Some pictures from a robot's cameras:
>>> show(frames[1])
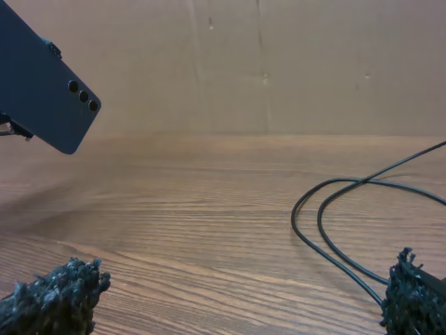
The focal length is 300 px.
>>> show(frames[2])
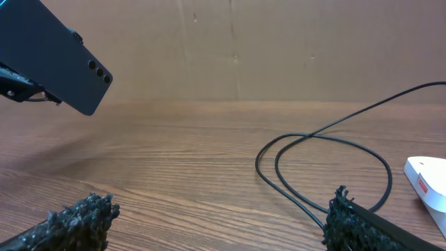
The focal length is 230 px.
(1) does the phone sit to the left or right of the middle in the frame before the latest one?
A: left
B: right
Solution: A
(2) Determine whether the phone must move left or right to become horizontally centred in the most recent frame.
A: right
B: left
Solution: A
